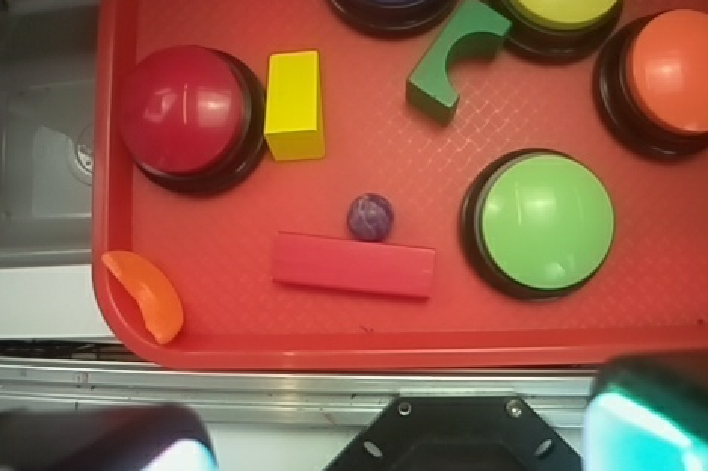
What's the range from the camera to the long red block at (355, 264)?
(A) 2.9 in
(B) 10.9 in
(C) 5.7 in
(B) 10.9 in
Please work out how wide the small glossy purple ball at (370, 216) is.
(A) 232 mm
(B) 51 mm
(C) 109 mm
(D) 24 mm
(D) 24 mm
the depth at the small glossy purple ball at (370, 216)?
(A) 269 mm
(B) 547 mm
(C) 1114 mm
(A) 269 mm
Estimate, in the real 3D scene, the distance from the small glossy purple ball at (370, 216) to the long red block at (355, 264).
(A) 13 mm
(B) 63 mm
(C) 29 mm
(C) 29 mm
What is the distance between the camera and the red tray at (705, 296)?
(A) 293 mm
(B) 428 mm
(A) 293 mm
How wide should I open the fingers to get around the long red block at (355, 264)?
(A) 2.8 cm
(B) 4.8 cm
(A) 2.8 cm
